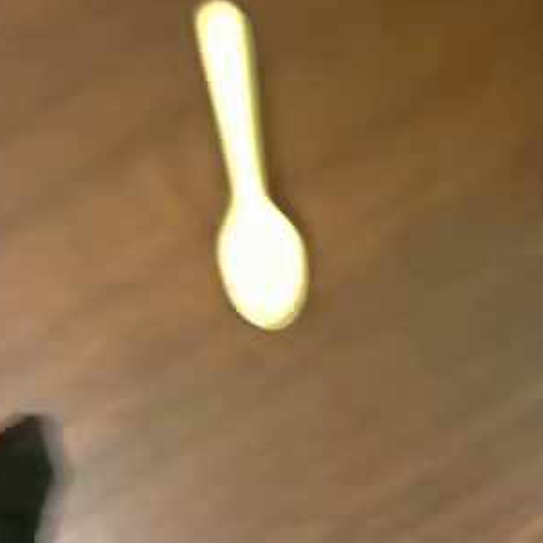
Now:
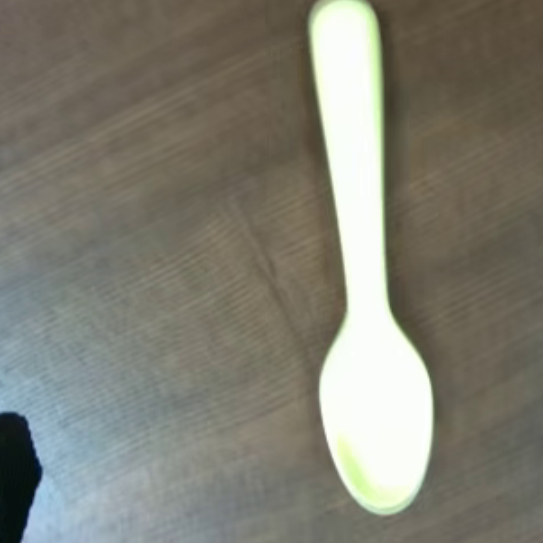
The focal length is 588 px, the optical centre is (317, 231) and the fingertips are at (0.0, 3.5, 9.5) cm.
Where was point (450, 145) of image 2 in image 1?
[303, 90]
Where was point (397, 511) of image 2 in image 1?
[281, 327]
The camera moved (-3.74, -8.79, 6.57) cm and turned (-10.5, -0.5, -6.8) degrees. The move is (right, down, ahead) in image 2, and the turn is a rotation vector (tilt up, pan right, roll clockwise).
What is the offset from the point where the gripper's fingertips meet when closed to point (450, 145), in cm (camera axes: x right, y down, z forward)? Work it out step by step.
Same point in image 1: (303, 90)
Lens distortion: small
Without the rotation = (303, 90) rotated by (10.5, 0.5, 6.8) degrees = (332, -31)
Parallax in y = -31 - 145 = -176 px
Pixels from centre = -31 - 231 = -262 px
Depth = (focal length * move down - pixels from centre * move ahead) / parallax = (588 * (-8.79) - (-262) * 6.57) / (-176) = (-5168.52 - (-1721.34)) / (-176) = -3447.18 / (-176) = 19.6 cm
Right of the camera = (x - centre x) * depth / focal length = (450 - 317) * 19.6 / 588 = 4.4 cm
Down from the camera = (y - centre y) * depth / focal length = (145 - 231) * 19.6 / 588 = -2.9 cm
Offset = (right, down, depth) - fingertips = (4.4, -2.9, 19.6) - (0.0, 3.5, 9.5) = (4.4, -6.4, 10.1) cm
Between the fingers? no
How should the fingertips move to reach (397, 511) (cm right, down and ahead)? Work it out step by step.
Same point in image 1: (281, 327)
Lens distortion: small
Without the rotation = (281, 327) rotated by (10.5, 0.5, 6.8) degrees = (282, 214)
Parallax in y = 214 - 511 = -297 px
Pixels from centre = 214 - 231 = -17 px
Depth = (focal length * move down - pixels from centre * move ahead) / parallax = (588 * (-8.79) - (-17) * 6.57) / (-297) = (-5168.52 - (-111.69)) / (-297) = -5056.83 / (-297) = 17.0 cm
Right of the camera = (x - centre x) * depth / focal length = (397 - 317) * 17.0 / 588 = 2.3 cm
Down from the camera = (y - centre y) * depth / focal length = (511 - 231) * 17.0 / 588 = 8.1 cm
Offset = (right, down, depth) - fingertips = (2.3, 8.1, 17.0) - (0.0, 3.5, 9.5) = (2.3, 4.6, 7.5) cm
Between the fingers? no
